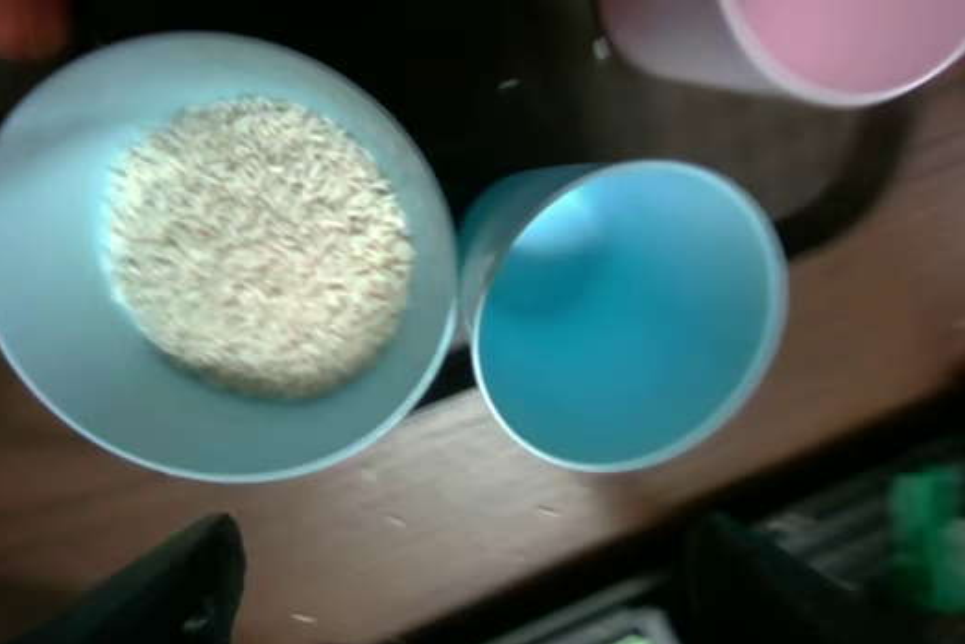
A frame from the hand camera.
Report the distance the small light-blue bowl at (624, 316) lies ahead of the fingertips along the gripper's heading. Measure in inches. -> 4.3
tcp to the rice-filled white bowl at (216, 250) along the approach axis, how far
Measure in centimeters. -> 10.5
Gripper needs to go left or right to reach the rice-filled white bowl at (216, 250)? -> left
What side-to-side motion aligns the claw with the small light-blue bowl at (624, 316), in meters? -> right by 0.052
